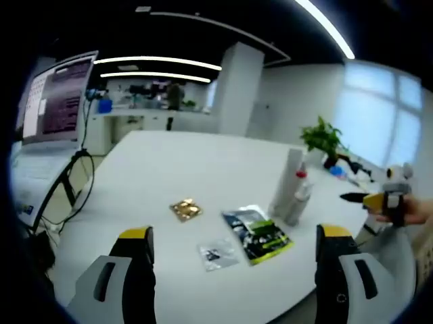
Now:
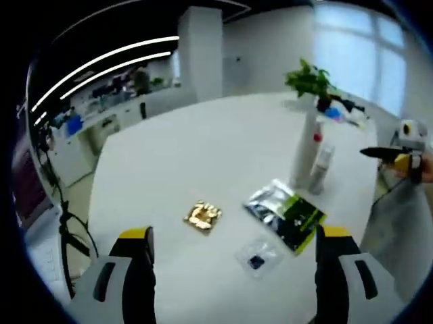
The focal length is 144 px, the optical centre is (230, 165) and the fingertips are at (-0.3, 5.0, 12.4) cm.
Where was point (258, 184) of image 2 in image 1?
[241, 203]
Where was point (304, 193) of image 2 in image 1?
[279, 221]
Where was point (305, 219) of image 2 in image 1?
[271, 240]
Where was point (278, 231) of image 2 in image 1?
[243, 240]
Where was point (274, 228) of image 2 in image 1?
[240, 237]
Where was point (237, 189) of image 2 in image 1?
[222, 201]
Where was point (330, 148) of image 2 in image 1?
[307, 184]
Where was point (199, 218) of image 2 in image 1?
[183, 209]
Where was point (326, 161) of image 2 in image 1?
[302, 194]
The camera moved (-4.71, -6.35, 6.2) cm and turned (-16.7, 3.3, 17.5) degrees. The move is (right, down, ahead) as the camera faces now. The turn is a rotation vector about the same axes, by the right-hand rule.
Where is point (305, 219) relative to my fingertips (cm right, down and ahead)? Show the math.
Match in image 1: (271, 240)
Lens distortion: large, but it has little effect on this depth
Without the rotation = (271, 240) rotated by (16.7, -3.3, -17.5) degrees = (272, 180)
Disparity in y = 180 - 219 = -39 px
Pixels from centre = 180 - 165 = 15 px
Depth = (focal length × move down - pixels from centre × move ahead) / disparity = (144 × (-6.35) - 15 × 6.2) / (-39) = (-914.4 - 93) / (-39) = -1007.4 / (-39) = 25.8 cm
Right of the camera ≈ 15.8 cm
Down from the camera ≈ 11.4 cm
Offset = (right, down, depth) - fingertips = (15.8, 11.4, 25.8) - (-0.3, 5.0, 12.4) = (16.1, 6.4, 13.4) cm
Between the fingers? no
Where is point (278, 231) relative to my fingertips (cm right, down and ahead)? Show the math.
Match in image 1: (243, 240)
Lens distortion: large, but it has little effect on this depth
Without the rotation = (243, 240) rotated by (16.7, -3.3, -17.5) degrees = (248, 188)
Disparity in y = 188 - 231 = -43 px
Pixels from centre = 188 - 165 = 23 px
Depth = (focal length × move down - pixels from centre × move ahead) / disparity = (144 × (-6.35) - 23 × 6.2) / (-43) = (-914.4 - 142.6) / (-43) = -1057 / (-43) = 24.6 cm
Right of the camera ≈ 9.3 cm
Down from the camera ≈ 12.6 cm
Offset = (right, down, depth) - fingertips = (9.3, 12.6, 24.6) - (-0.3, 5.0, 12.4) = (9.6, 7.6, 12.2) cm
Between the fingers? no
